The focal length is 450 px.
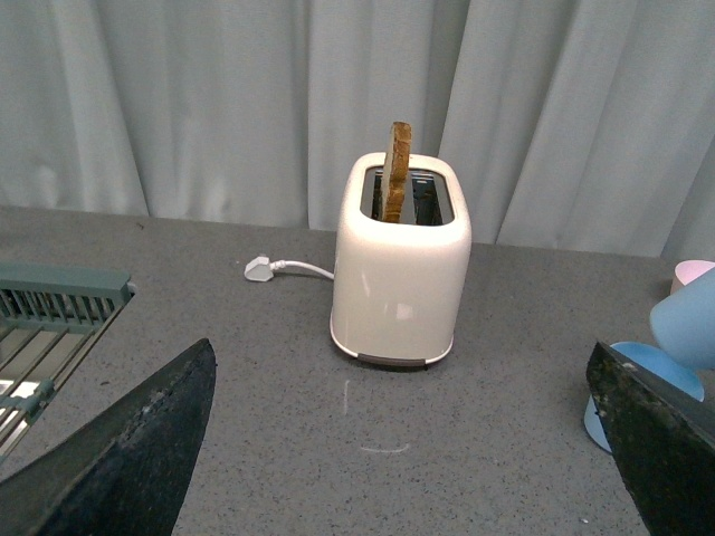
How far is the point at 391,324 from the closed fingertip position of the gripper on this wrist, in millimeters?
341

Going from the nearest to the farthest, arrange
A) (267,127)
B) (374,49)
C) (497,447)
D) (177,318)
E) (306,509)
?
(306,509), (497,447), (177,318), (374,49), (267,127)

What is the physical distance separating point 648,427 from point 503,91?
0.606 meters

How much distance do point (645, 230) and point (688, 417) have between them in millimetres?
744

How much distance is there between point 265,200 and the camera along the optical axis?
719mm

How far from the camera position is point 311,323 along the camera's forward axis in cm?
53.6

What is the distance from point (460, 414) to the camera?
1.426 ft

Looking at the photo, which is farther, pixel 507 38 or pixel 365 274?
pixel 507 38

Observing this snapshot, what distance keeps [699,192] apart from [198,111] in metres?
0.760

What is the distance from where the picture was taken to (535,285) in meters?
0.634

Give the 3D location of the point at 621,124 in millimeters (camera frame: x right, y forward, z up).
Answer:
(366, 611, 207)

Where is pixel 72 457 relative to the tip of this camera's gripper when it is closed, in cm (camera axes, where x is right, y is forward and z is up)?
(-5.2, -3.7, -0.8)

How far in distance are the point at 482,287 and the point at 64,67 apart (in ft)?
2.143

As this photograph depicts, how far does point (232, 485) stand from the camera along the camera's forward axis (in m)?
0.363

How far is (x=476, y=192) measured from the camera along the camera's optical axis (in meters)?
0.683

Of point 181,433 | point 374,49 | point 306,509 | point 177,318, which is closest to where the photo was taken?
point 181,433

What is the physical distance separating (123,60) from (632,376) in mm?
727

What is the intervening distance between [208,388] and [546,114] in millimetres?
622

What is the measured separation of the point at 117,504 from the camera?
0.066 m

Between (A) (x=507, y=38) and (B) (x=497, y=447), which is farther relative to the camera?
(A) (x=507, y=38)

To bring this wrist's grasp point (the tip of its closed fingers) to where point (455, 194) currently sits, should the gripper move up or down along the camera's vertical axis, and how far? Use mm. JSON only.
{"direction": "up", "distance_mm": 103}

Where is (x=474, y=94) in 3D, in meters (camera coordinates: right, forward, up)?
(0.156, 0.593, 0.241)

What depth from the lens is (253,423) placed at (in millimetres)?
412

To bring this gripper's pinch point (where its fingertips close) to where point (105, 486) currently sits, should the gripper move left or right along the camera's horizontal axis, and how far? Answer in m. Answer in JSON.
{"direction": "left", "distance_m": 0.046}

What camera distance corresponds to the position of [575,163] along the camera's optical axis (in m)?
0.632

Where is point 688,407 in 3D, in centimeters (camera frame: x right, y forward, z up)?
(5.7, 7.6, -2.3)

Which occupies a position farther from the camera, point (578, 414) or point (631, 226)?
point (631, 226)
